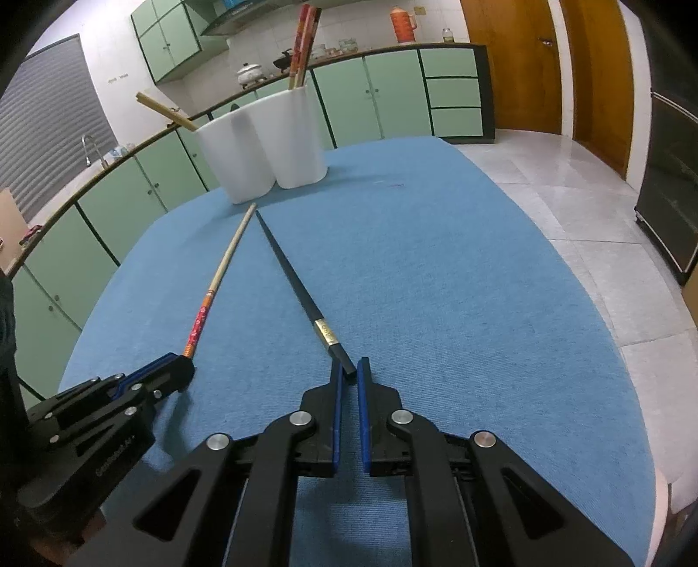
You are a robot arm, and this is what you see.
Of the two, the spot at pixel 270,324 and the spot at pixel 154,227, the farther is the spot at pixel 154,227.
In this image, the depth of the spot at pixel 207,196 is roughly forty-one centimetres.
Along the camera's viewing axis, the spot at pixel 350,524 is eight centimetres out.
